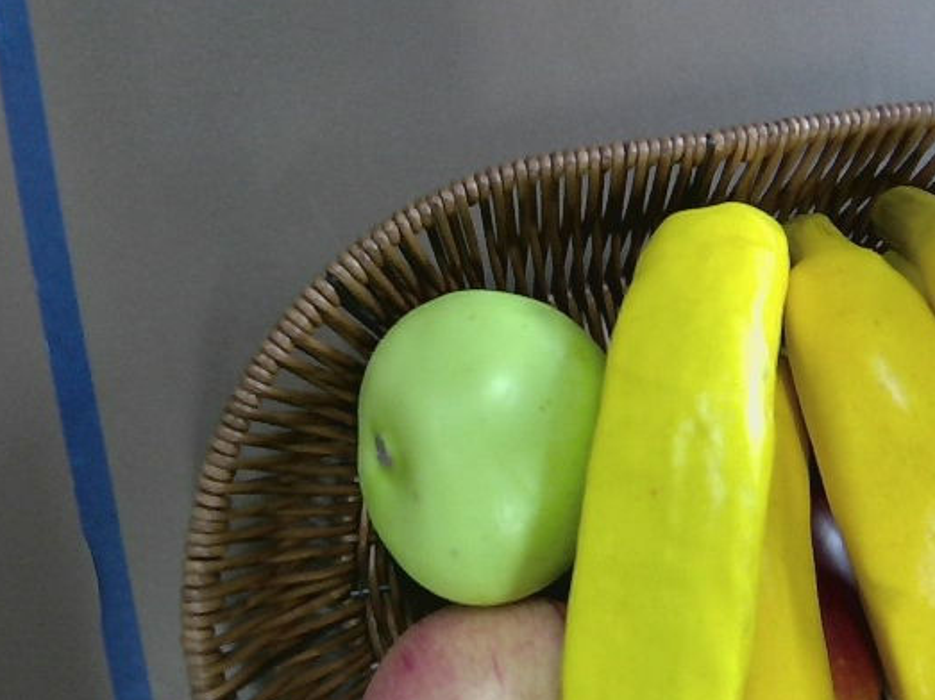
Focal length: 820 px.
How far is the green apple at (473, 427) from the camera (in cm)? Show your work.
Actual span ≈ 7.2 cm
Edges: (446, 597), (496, 292)
Span in the image = sqrt((496 - 446)^2 + (597 - 292)^2) = 309 px
Distance = focal length * actual span / span in the image = 820 * 7.2 / 309 = 19.1 cm
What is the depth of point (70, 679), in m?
0.236
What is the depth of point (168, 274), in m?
0.232
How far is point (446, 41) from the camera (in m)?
0.241
